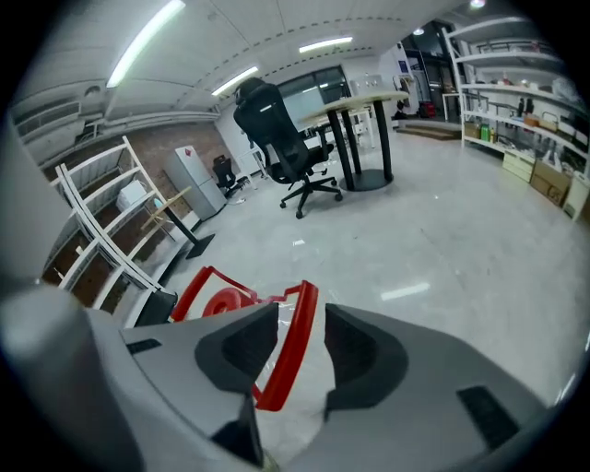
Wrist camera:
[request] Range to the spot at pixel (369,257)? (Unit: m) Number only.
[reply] 0.69
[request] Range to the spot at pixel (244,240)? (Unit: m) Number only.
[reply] 1.35
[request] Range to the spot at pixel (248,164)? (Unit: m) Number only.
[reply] 4.77
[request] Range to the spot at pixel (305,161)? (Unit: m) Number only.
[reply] 0.94
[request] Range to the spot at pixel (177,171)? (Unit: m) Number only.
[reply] 2.03
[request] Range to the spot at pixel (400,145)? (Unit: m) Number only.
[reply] 1.97
